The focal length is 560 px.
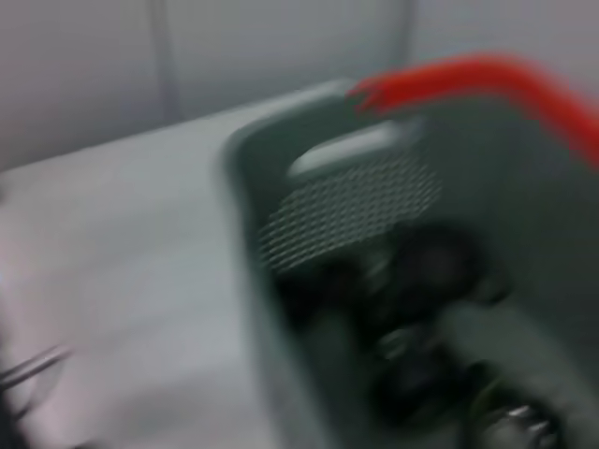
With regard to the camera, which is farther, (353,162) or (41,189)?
(41,189)

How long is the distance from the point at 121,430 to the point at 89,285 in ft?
0.490

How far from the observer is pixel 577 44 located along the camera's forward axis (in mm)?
498

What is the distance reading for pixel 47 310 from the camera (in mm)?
511

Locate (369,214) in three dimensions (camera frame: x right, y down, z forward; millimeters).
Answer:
(59, -13, 522)

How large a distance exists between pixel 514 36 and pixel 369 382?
0.369m

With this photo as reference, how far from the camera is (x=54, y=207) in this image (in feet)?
1.960

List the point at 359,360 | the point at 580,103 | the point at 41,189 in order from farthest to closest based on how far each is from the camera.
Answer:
the point at 41,189
the point at 359,360
the point at 580,103

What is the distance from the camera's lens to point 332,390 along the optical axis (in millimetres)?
465

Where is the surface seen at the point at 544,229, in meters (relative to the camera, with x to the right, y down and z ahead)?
(0.191, 0.001, 0.457)

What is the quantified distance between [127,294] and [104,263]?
4.6cm

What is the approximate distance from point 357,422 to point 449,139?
0.809ft

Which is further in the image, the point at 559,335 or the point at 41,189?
the point at 41,189

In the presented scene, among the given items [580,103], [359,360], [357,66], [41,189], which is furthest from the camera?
[357,66]

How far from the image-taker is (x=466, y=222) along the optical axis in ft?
1.785

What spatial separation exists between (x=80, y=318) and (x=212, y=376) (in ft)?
0.444

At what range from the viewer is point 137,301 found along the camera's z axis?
519mm

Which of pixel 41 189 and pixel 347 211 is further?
pixel 41 189

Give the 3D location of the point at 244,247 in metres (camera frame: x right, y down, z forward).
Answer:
(-0.038, 0.012, 0.356)

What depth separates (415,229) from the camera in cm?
52.2

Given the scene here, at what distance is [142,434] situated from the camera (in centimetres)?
43.6

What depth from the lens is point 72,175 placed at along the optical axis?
2.067 feet

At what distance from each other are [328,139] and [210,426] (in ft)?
0.784
